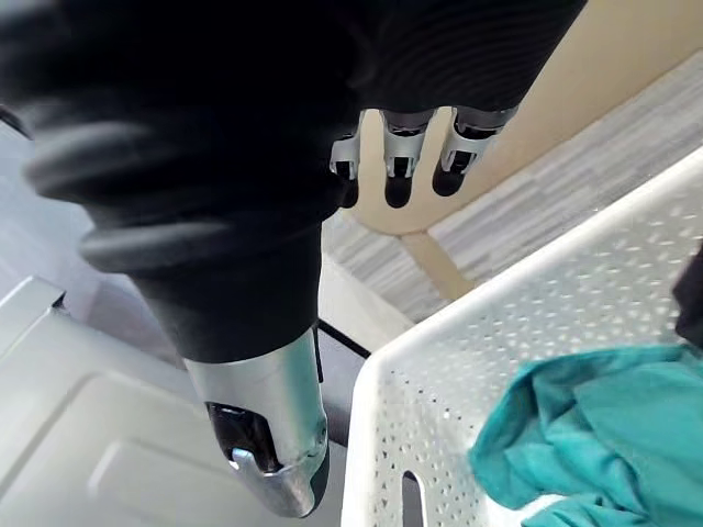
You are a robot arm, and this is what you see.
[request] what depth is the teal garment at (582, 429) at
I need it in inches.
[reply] 9 in
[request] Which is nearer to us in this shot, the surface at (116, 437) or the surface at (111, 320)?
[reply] the surface at (116, 437)
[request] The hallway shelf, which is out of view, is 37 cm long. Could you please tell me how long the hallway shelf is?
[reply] The hallway shelf is 37 cm long.
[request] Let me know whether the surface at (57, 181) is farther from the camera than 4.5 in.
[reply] no
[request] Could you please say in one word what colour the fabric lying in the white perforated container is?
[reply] Teal
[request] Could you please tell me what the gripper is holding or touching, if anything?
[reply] Nothing that can be seen
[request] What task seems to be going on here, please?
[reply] Handling laundry, it seems
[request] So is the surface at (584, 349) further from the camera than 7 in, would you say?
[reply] yes
